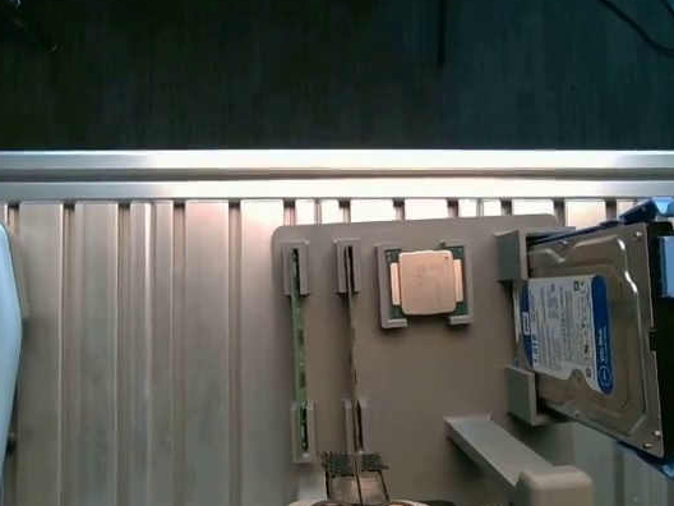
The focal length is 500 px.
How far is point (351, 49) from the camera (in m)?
1.241
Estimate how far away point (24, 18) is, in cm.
110.1
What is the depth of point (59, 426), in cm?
35.1
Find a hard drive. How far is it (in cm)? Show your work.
Location: (606, 304)
Opposite edges: (609, 226), (614, 437)
Span in the image = √((614 − 609)² + (437 − 226)²) = 211 px
Actual span ≈ 10.2 cm
Depth = focal length × actual span / span in the image = 500 × 10.2 / 211 = 24.2 cm
